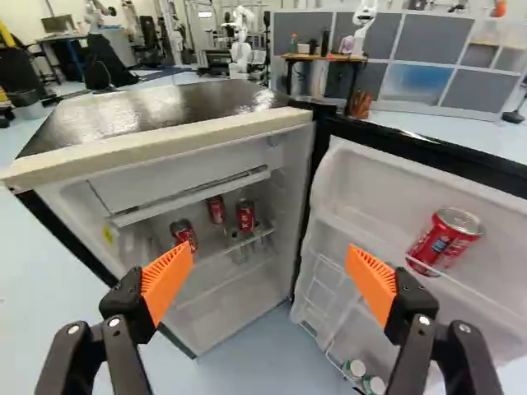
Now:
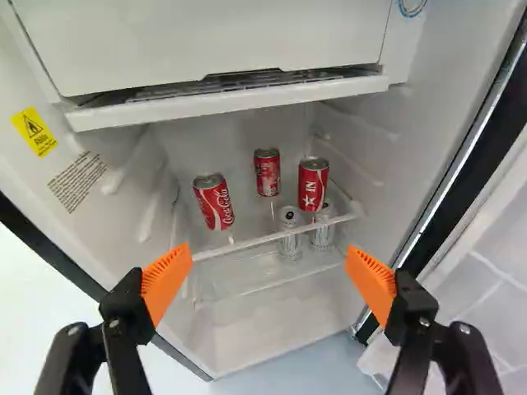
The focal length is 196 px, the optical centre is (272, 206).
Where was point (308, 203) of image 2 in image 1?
[244, 226]
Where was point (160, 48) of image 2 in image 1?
[160, 186]
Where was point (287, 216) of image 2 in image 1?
[233, 235]
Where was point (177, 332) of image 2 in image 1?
[173, 322]
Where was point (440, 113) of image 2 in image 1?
[295, 186]
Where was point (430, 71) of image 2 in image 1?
[288, 166]
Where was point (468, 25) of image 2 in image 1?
[296, 155]
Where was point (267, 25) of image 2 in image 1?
[208, 167]
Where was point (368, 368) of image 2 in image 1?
[296, 318]
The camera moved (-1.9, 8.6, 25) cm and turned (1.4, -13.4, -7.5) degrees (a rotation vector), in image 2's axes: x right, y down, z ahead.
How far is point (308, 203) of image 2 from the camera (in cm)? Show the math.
In image 1: (244, 226)
Lens distortion: small
With the camera's turn undone = (244, 226) rotated by (-1.4, 13.4, 7.5) degrees = (287, 230)
Shift in y = 230 − 203 = 27 px
Pixels from centre = 230 − 206 = 24 px
Depth = (focal length × move down − pixels from centre × move ahead) ÷ shift = (196 × 8.6 − 24 × 25) ÷ 27 = (1685.6 − 600) ÷ 27 = 1085.6 ÷ 27 = 40.2 cm
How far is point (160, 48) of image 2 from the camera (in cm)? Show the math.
In image 1: (160, 186)
Lens distortion: small
With the camera's turn undone = (160, 186) rotated by (-1.4, 13.4, 7.5) degrees = (217, 182)
Shift in y = 182 − 48 = 134 px
Pixels from centre = 182 − 206 = -24 px
Depth = (focal length × move down − pixels from centre × move ahead) ÷ shift = (196 × 8.6 − (-24) × 25) ÷ 134 = (1685.6 − (-600)) ÷ 134 = 2285.6 ÷ 134 = 17.1 cm
